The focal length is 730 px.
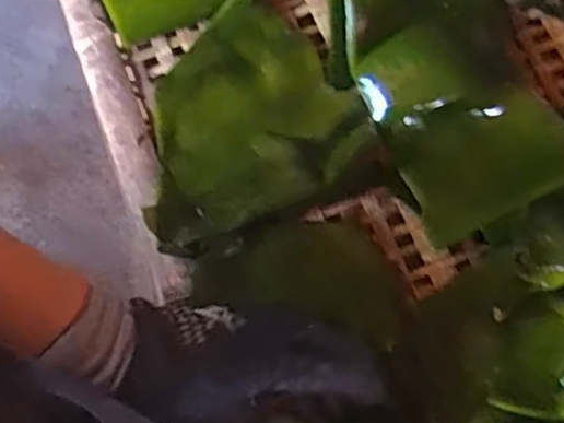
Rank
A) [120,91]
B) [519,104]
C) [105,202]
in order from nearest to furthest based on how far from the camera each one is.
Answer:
1. [519,104]
2. [120,91]
3. [105,202]

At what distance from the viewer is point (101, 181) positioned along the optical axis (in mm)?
1569

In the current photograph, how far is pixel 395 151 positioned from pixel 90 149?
1104 mm

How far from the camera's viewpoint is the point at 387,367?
607 mm

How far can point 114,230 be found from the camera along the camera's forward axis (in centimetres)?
151.4

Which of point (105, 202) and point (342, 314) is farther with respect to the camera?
point (105, 202)

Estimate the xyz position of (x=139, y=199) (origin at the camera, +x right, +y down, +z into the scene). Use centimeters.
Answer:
(-11.9, -1.0, 60.6)

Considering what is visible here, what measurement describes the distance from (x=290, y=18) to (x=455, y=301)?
29.1cm

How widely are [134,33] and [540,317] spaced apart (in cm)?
43.1

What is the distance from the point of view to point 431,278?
0.609 metres

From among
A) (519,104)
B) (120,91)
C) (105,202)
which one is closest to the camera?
(519,104)

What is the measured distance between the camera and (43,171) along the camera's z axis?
1.593 meters

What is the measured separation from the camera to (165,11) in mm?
674

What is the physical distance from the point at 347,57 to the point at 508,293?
0.241 metres

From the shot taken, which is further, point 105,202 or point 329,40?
point 105,202

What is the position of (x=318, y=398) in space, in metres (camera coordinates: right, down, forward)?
(0.030, 0.156, 0.612)

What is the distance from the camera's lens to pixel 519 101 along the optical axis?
0.585 meters

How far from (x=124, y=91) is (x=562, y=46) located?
1.285ft

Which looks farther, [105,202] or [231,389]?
[105,202]

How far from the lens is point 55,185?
1.583m

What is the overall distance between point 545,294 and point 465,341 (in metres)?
0.074

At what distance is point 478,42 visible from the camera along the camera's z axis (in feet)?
2.142

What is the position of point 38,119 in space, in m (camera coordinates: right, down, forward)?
(-0.539, -0.204, 1.606)
